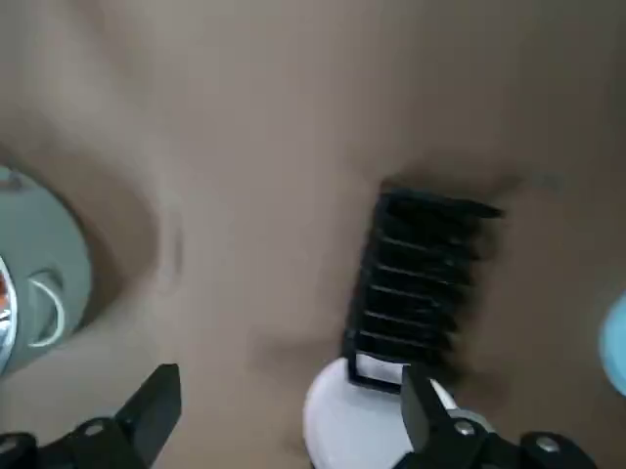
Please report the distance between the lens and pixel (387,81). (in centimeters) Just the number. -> 43.5
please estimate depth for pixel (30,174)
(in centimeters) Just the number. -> 46.8
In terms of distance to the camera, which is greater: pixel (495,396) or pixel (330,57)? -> pixel (495,396)
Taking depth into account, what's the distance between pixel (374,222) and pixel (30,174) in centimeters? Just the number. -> 43.0
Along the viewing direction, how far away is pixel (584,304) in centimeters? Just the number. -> 47.8
